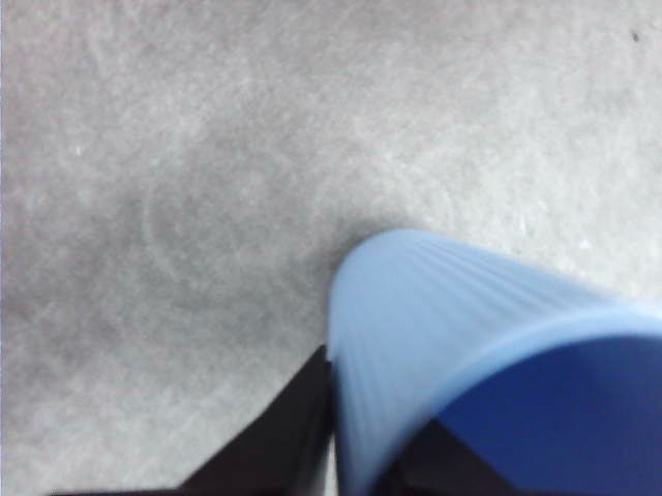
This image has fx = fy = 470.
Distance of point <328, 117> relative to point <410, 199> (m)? Roughly 0.045 metres.
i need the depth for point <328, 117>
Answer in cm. Roughly 16.8 centimetres.
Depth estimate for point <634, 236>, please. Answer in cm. Roughly 22.9 centimetres.
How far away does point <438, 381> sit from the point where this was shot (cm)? Roughly 7.3 centimetres.
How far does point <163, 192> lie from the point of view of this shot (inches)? Roughly 6.0 inches.
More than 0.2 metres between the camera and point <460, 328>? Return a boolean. False
